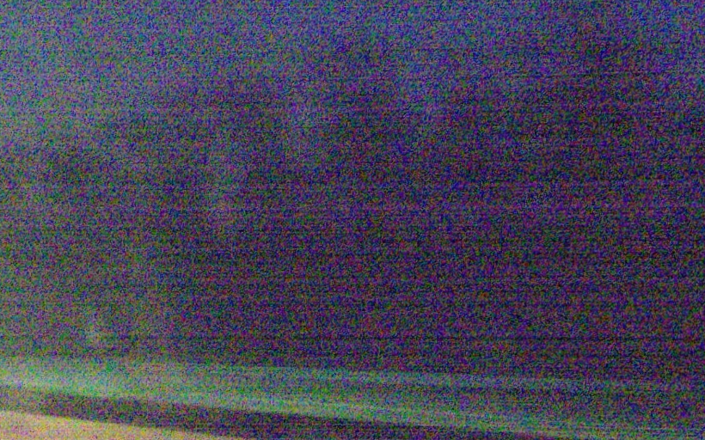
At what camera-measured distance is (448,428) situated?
5.29 meters

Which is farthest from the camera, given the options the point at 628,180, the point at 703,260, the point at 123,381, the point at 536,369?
the point at 703,260

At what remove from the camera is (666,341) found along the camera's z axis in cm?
2967

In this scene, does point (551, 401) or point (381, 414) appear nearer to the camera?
point (381, 414)

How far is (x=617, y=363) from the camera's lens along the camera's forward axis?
2957 cm

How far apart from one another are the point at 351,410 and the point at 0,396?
9.25 feet

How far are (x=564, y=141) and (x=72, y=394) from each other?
160 feet

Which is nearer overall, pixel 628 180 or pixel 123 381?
pixel 123 381

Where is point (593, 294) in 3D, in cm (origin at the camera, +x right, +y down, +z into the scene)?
(1400, 447, 5421)

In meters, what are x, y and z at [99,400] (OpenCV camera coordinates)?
(-2.14, 1.48, 6.94)

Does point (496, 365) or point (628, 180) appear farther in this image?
point (628, 180)

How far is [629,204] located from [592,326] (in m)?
7.19

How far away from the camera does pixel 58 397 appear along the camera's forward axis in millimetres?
6337

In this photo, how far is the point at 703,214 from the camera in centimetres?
7109

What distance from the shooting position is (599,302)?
178 feet

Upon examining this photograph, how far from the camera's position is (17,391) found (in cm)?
600

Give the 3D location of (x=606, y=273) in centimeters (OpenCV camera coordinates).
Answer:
(1457, 326, 5382)

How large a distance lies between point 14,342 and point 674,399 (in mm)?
60494

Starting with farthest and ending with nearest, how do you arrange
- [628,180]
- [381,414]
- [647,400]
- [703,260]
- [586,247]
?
1. [703,260]
2. [586,247]
3. [628,180]
4. [647,400]
5. [381,414]

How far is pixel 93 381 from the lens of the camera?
592 cm

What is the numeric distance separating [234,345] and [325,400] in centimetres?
5415

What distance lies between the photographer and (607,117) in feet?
168

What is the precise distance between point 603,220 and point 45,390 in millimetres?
49002
